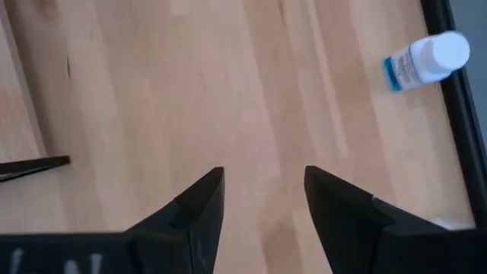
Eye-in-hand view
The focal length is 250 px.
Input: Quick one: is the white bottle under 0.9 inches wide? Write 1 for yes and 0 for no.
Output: 0
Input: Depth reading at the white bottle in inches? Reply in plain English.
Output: Maybe 10.3 inches.
